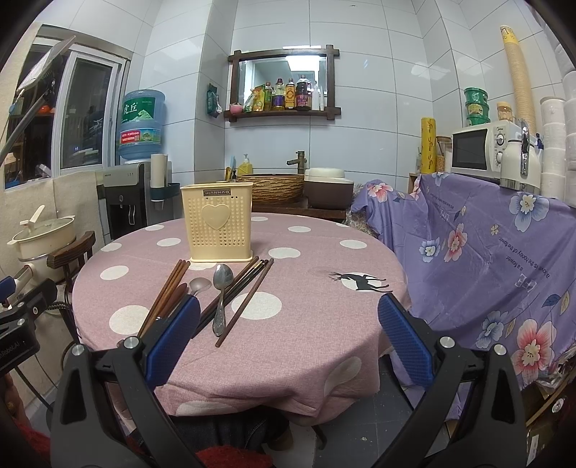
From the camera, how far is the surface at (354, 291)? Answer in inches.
Somewhere near 13.3 in.
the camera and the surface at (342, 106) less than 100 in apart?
Yes
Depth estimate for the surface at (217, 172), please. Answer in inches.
Somewhere near 54.1 in.
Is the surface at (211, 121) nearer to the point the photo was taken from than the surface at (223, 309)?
No
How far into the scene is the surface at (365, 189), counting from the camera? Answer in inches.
39.0 in.
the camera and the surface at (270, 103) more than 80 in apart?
No
